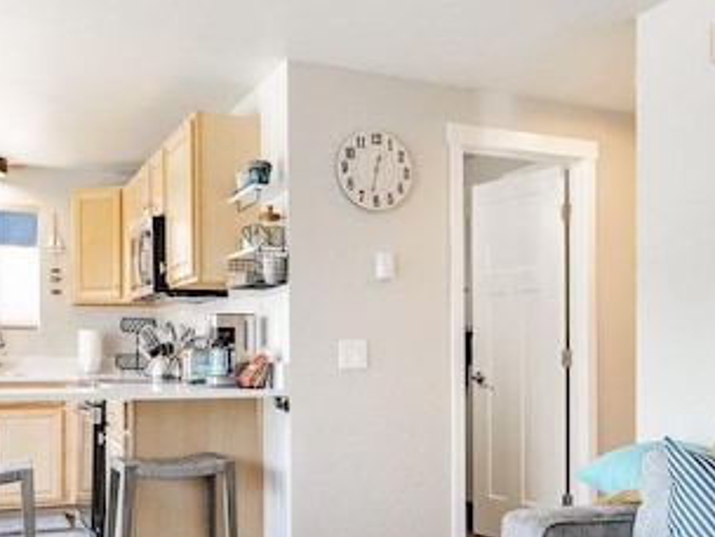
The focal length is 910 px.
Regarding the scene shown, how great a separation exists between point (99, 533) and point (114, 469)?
0.74 meters

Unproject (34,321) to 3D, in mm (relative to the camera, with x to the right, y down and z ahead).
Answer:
(-2352, 411, 6958)

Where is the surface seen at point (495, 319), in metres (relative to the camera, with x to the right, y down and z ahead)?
(0.80, 0.30, 5.25)

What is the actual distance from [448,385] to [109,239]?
3.26m

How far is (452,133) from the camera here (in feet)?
14.5

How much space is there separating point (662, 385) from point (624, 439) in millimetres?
1448

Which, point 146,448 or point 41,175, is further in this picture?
point 41,175

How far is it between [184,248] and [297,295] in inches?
35.0

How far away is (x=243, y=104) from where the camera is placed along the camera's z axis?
16.0 feet

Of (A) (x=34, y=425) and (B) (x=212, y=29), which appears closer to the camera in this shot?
(B) (x=212, y=29)

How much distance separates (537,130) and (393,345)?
1315 millimetres

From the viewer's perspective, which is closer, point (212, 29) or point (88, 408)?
point (212, 29)

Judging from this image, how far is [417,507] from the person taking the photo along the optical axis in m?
4.18

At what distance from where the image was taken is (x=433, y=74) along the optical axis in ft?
14.1

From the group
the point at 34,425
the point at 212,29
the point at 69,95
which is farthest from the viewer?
the point at 34,425

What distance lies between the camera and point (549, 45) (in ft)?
12.8

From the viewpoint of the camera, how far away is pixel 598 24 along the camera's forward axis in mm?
3643

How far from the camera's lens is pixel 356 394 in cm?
412

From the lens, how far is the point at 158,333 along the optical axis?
681 cm

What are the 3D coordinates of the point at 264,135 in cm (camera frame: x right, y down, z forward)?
(-43, -62, 454)

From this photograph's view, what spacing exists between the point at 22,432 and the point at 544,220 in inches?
148

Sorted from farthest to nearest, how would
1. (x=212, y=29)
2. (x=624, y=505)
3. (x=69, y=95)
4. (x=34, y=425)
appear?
(x=34, y=425) → (x=69, y=95) → (x=212, y=29) → (x=624, y=505)

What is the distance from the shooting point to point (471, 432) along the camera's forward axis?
17.9ft
